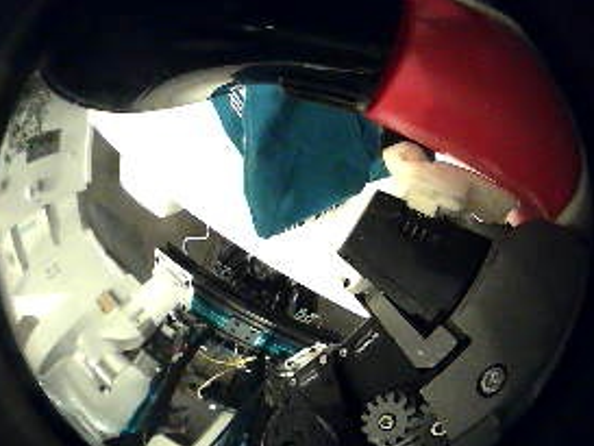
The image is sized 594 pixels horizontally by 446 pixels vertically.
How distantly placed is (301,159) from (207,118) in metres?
0.260

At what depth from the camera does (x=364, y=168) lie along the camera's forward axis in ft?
0.562

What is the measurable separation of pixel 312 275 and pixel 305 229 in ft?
0.352

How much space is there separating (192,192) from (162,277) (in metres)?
0.233

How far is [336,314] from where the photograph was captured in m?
1.188

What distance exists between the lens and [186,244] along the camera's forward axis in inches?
49.16

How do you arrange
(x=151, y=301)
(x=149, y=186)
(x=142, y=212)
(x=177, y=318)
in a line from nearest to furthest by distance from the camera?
(x=151, y=301), (x=177, y=318), (x=149, y=186), (x=142, y=212)

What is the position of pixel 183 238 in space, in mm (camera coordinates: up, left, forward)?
(-136, 976, 1242)

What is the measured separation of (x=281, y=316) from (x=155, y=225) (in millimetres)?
1614

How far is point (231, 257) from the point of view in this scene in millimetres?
401

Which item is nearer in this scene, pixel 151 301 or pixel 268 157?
pixel 268 157

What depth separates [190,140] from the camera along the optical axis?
11.60 inches

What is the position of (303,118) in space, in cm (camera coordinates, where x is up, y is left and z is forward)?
(11.4, -0.8, 16.2)

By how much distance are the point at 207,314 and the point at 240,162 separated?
1.348ft

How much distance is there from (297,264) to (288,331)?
0.181 metres

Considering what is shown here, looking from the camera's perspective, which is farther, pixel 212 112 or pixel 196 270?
pixel 196 270

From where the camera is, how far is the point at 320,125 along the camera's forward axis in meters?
0.163

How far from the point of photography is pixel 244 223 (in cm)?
33.7

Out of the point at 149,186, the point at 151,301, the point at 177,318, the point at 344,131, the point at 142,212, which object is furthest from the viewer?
the point at 142,212

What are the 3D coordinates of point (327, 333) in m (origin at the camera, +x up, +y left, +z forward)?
(-0.296, -0.083, 0.387)

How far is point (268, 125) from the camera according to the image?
0.525 feet

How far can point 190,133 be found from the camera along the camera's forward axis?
0.290m

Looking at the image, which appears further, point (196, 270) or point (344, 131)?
point (196, 270)
